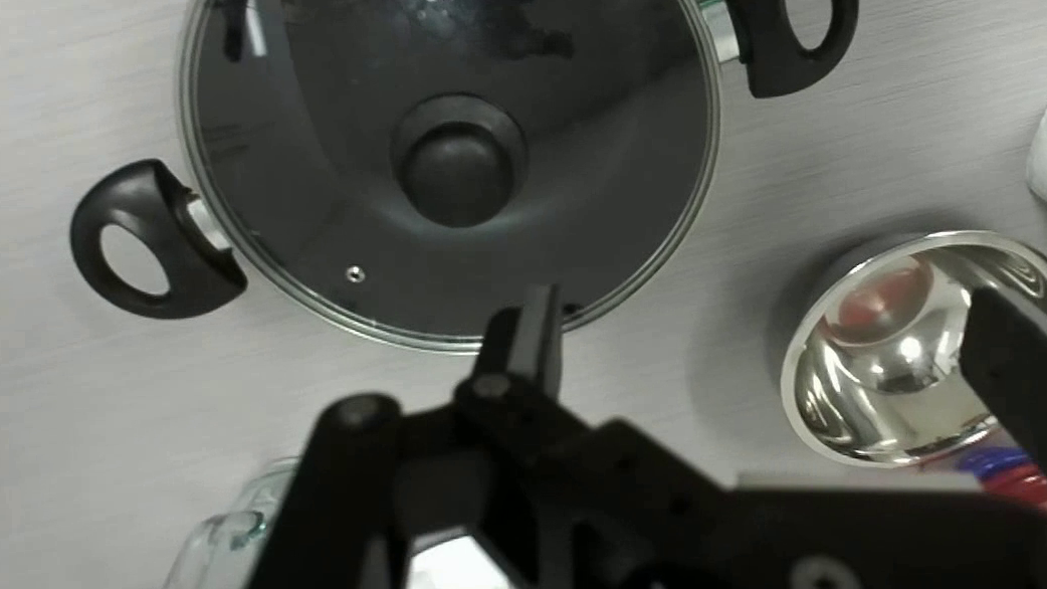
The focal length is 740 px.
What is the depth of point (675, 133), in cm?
34.7
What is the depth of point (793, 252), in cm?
48.6
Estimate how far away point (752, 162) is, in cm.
45.6
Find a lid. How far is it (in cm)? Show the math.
Location: (551, 160)
Edge pixels: (183, 107), (716, 107)
Apparent span = 716 - 183 = 533 px
True span: about 24.3 cm
Distance = focal length * true span / apparent span = 740 * 24.3 / 533 = 33.7 cm
